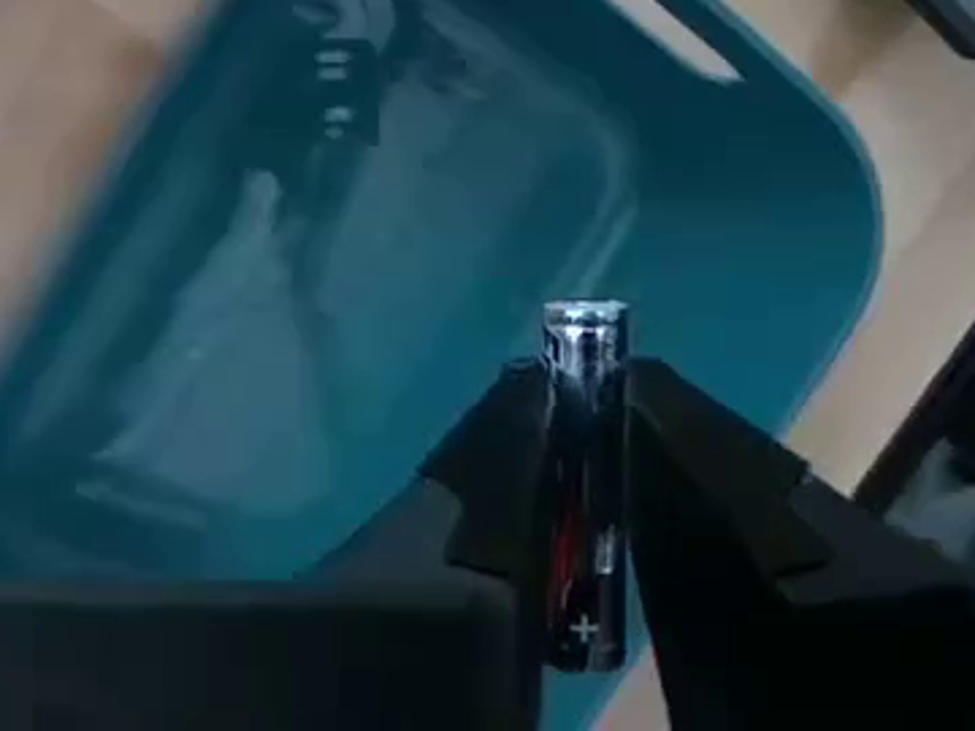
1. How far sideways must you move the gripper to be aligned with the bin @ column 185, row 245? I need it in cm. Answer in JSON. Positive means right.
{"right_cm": -9.0}
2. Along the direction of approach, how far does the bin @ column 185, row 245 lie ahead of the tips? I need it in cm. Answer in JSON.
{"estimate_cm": 10.2}
